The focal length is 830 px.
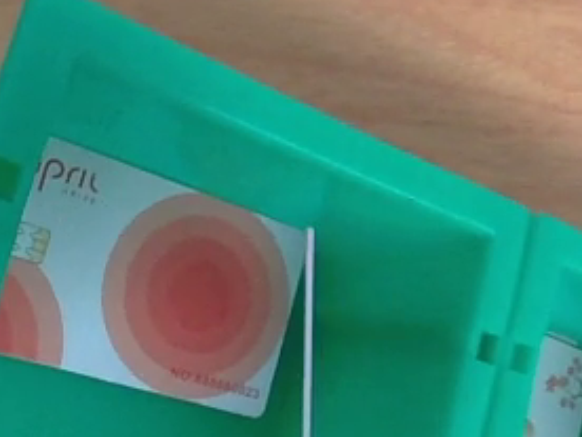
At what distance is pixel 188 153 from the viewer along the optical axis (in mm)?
191

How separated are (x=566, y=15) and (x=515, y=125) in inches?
1.99

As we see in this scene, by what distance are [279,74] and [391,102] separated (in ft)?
0.137

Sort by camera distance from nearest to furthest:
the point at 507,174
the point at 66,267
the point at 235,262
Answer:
the point at 66,267, the point at 235,262, the point at 507,174

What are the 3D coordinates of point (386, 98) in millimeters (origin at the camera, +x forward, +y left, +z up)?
(274, -31, 39)

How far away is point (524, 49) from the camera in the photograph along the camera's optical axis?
1.002 ft

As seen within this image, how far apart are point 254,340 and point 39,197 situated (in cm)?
6.8

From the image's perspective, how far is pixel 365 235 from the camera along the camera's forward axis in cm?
21.3

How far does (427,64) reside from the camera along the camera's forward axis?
11.16 inches

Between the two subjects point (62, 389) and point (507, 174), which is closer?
point (62, 389)

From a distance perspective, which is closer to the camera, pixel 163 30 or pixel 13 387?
pixel 13 387

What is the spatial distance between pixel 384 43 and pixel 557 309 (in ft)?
0.334

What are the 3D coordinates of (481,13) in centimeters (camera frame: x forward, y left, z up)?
(29.7, -6.7, 7.1)

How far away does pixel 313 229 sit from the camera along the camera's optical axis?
0.729ft

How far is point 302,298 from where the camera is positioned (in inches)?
9.41

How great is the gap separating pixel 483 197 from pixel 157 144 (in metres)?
0.075

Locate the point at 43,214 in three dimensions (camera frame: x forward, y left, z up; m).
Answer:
(0.200, 0.060, 0.001)

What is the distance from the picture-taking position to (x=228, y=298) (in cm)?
22.3

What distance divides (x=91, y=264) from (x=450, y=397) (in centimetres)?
9.3

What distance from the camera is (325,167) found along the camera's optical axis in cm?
17.6

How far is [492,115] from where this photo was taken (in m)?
0.296

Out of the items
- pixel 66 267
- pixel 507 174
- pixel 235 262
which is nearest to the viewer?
pixel 66 267
